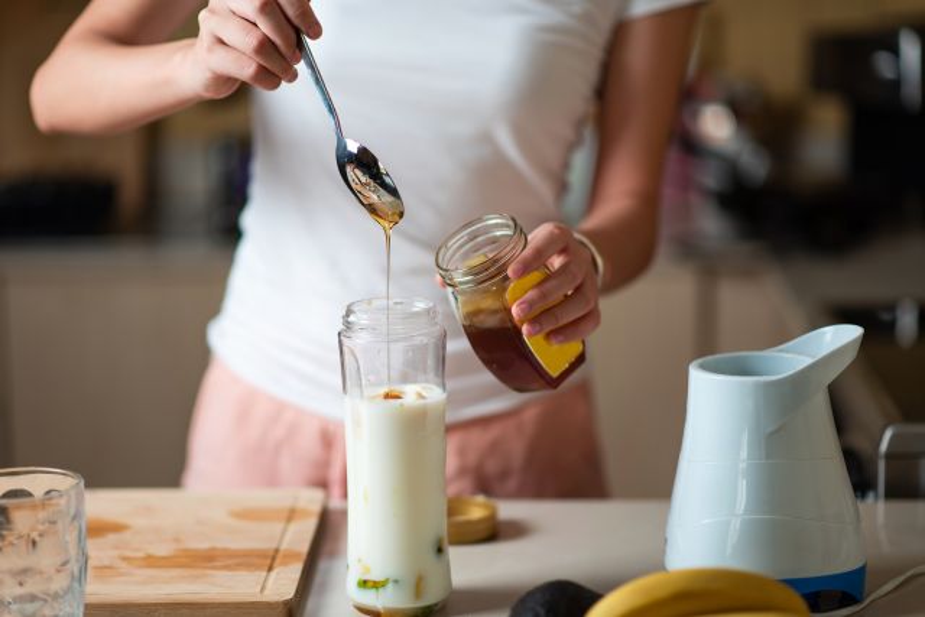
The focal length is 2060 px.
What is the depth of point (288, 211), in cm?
173.0
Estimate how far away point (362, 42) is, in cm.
169.5
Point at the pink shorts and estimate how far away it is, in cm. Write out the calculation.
Pixel: (318, 445)
Edges: (191, 437), (599, 457)
Size in the image = sqrt((599 - 191)^2 + (457 - 437)^2) = 408 px
Physical size: about 34.2 cm
Depth = focal length * physical size / size in the image = 2060 * 34.2 / 408 = 172.7 cm
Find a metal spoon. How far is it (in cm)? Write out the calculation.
Pixel: (357, 159)
Edges: (299, 32), (393, 226)
Size in the image = sqrt((393 - 299)^2 + (226 - 32)^2) = 216 px
Physical size: about 15.5 cm
Depth = focal length * physical size / size in the image = 2060 * 15.5 / 216 = 147.8 cm
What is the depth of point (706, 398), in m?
1.345
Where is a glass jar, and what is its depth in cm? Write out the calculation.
Pixel: (495, 301)
Edges: (463, 226), (542, 389)
Size in the image = sqrt((542 - 463)^2 + (389 - 226)^2) = 181 px
Physical size: about 12.4 cm
Depth = focal length * physical size / size in the image = 2060 * 12.4 / 181 = 141.1 cm
